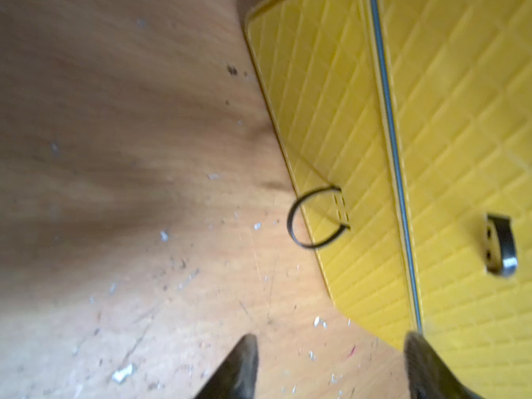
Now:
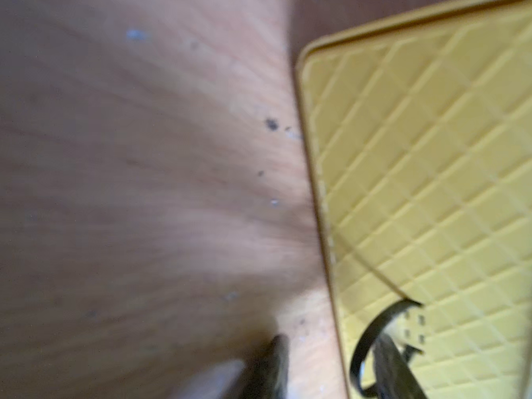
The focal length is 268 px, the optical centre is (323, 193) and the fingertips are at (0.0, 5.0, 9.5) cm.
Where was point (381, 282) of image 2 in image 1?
[318, 176]
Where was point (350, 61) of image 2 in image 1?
[269, 21]
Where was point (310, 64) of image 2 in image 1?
[250, 27]
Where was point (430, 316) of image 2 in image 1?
[346, 197]
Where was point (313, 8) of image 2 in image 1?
out of view
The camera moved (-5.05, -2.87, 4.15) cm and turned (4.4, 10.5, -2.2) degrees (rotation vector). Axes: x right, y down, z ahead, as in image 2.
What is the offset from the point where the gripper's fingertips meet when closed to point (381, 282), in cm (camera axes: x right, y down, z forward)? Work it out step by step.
Match in image 1: (318, 176)
Lens distortion: small
Without the rotation = (318, 176) rotated by (-4.4, -10.5, 2.2) degrees = (268, 195)
Parallax in x = 268 - 381 = -113 px
Pixels from centre = 268 - 323 = -55 px
Depth = (focal length * move right - pixels from centre * move ahead) / parallax = (268 * (-5.05) - (-55) * 4.15) / (-113) = (-1353.4 - (-228.25)) / (-113) = -1125.15 / (-113) = 10.0 cm
Right of the camera ~ 2.1 cm
Down from the camera ~ 3.1 cm
Offset = (right, down, depth) - fingertips = (2.1, 3.1, 10.0) - (0.0, 5.0, 9.5) = (2.1, -1.9, 0.5) cm
Between the fingers? maybe
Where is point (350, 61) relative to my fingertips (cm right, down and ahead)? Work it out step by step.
Match in image 1: (269, 21)
Lens distortion: small
Without the rotation = (269, 21) rotated by (-4.4, -10.5, 2.2) degrees = (226, 38)
Parallax in x = 226 - 350 = -124 px
Pixels from centre = 226 - 323 = -97 px
Depth = (focal length * move right - pixels from centre * move ahead) / parallax = (268 * (-5.05) - (-97) * 4.15) / (-124) = (-1353.4 - (-402.55)) / (-124) = -950.85 / (-124) = 7.7 cm
Right of the camera ~ 0.8 cm
Down from the camera ~ -3.6 cm
Offset = (right, down, depth) - fingertips = (0.8, -3.6, 7.7) - (0.0, 5.0, 9.5) = (0.8, -8.6, -1.8) cm
Between the fingers? no
